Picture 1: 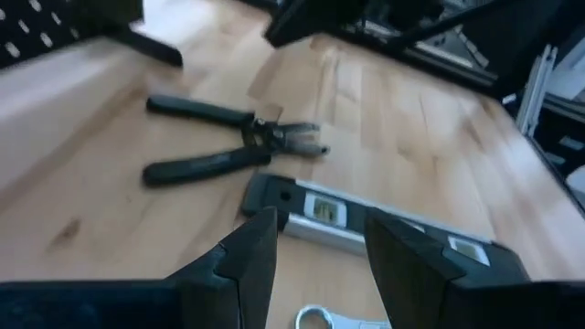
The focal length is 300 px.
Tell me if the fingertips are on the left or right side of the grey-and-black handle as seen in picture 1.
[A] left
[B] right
[B]

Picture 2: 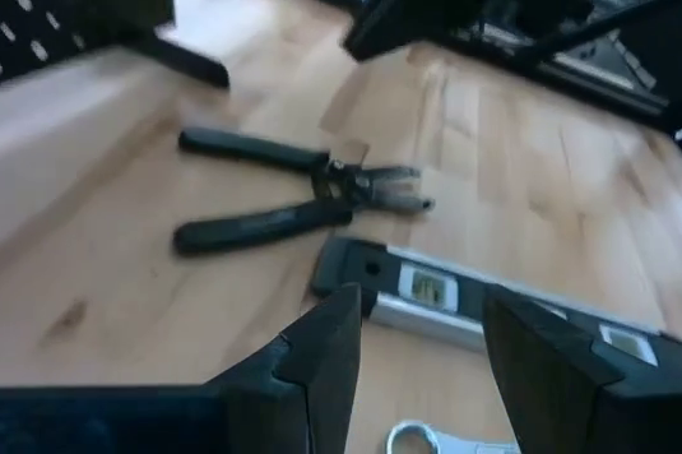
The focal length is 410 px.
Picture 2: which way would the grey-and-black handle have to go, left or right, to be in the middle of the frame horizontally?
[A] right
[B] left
[A]

